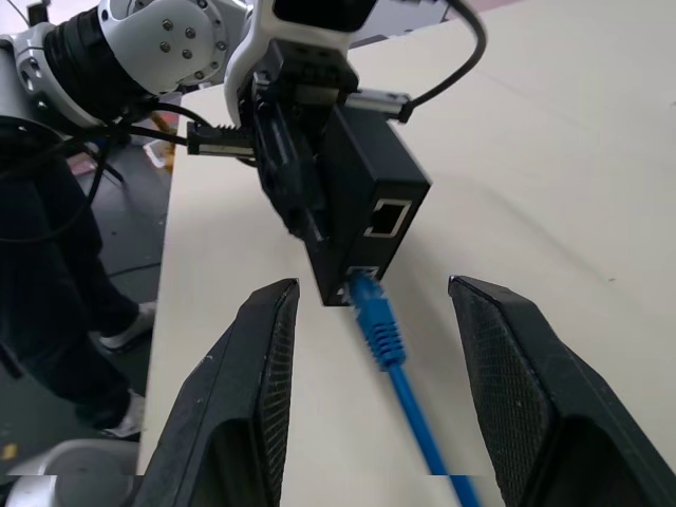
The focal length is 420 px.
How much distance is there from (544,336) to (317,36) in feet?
0.482

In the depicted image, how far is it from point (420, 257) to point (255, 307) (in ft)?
0.686

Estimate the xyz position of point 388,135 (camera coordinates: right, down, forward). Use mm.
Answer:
(17, -37, 130)

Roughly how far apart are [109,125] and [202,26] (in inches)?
3.47

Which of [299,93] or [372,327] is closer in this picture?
[372,327]

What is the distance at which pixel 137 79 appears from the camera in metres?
0.224

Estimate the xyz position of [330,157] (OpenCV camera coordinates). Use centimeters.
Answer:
(-0.1, -3.1, 13.5)

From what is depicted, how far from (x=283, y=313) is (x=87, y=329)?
969 millimetres

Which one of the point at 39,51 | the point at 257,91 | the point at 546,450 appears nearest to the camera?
the point at 546,450

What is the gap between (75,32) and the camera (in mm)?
212

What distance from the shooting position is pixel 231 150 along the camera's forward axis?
19.6 centimetres

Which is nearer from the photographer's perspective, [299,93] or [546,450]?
[546,450]

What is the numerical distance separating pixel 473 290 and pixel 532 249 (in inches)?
7.77

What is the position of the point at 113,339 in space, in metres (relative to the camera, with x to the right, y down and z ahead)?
(-0.562, 0.219, 1.059)

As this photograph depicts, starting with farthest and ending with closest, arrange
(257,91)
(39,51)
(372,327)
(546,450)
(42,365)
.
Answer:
(42,365) → (39,51) → (257,91) → (372,327) → (546,450)

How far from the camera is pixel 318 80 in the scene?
0.164 metres

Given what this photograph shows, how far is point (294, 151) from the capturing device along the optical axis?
145mm

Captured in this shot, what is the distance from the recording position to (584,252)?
0.842ft

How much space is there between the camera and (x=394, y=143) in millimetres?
128

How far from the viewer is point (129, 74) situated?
0.221 m

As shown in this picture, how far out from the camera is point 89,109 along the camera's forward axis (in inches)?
9.25

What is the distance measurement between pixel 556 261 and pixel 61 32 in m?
0.306

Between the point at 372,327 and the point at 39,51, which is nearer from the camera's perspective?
the point at 372,327
